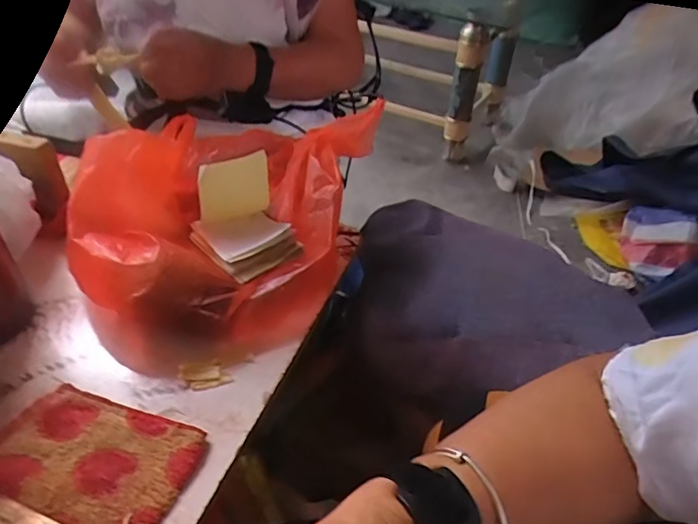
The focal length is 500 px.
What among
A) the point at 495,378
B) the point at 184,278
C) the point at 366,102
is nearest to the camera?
the point at 184,278

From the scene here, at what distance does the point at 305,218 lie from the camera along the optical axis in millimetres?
457

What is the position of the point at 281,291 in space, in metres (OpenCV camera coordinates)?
(-0.056, 0.025, 0.416)

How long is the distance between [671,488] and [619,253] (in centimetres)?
107.7

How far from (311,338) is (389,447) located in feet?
0.596

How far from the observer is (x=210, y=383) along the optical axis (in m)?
0.377

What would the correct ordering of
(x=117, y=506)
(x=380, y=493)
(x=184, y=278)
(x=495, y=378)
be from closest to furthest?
1. (x=380, y=493)
2. (x=117, y=506)
3. (x=184, y=278)
4. (x=495, y=378)

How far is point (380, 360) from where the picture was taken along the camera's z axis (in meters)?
0.594

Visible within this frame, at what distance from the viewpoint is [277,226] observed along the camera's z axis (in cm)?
45.5

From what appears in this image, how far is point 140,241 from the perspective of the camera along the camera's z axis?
394 millimetres

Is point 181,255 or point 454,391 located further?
point 454,391

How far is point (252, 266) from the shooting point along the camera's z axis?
16.90 inches

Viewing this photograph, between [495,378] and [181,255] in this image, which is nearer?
[181,255]

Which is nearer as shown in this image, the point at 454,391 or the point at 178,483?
the point at 178,483

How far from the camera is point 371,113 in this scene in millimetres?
514

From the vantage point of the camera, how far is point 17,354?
38.1 cm

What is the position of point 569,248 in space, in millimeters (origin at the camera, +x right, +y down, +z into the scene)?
(576, -35, 1299)

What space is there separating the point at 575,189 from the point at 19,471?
140.8 cm

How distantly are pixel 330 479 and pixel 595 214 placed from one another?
3.510 ft

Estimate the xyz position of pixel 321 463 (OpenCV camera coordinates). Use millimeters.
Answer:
(-35, 259, 640)

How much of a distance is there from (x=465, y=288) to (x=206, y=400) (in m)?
0.415

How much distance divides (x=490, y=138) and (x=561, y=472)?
1.489 metres

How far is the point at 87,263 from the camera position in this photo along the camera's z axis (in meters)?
0.379
